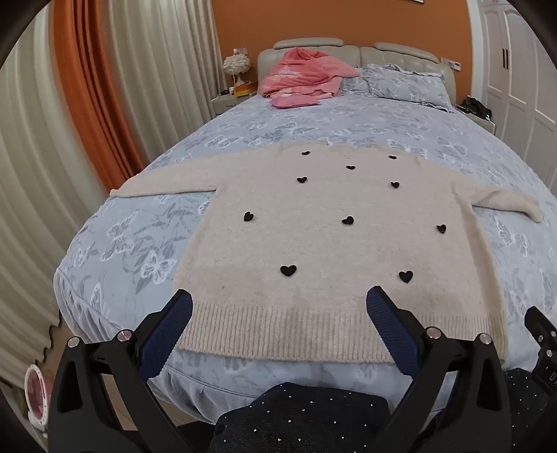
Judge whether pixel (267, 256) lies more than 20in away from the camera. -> No.
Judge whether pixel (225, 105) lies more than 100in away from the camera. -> No.
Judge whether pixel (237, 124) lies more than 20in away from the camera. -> Yes.
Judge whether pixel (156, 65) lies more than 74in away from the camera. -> No.
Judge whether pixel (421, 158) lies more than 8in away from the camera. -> Yes.
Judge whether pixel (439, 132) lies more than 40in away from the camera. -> No.
